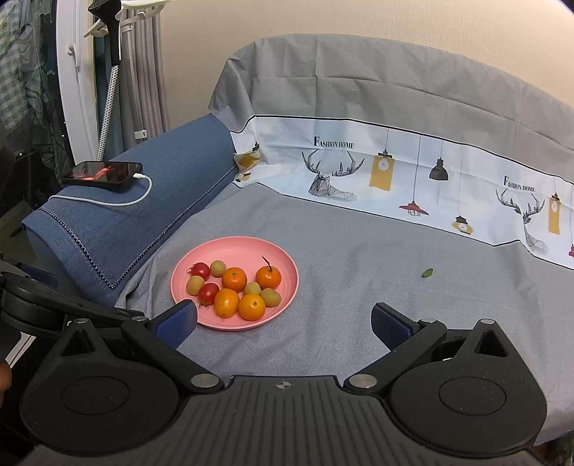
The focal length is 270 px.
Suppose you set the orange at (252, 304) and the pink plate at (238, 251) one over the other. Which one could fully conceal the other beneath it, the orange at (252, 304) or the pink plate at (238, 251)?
The pink plate

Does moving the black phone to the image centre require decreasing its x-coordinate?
No

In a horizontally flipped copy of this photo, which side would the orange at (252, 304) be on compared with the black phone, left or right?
Left

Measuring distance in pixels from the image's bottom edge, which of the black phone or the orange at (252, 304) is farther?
The black phone

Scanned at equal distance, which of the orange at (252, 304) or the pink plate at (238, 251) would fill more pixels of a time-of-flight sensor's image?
The pink plate

